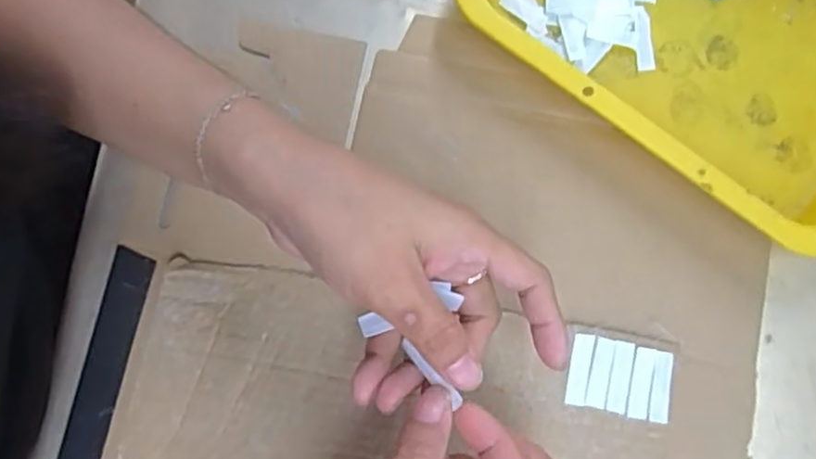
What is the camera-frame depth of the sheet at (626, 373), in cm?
36.6
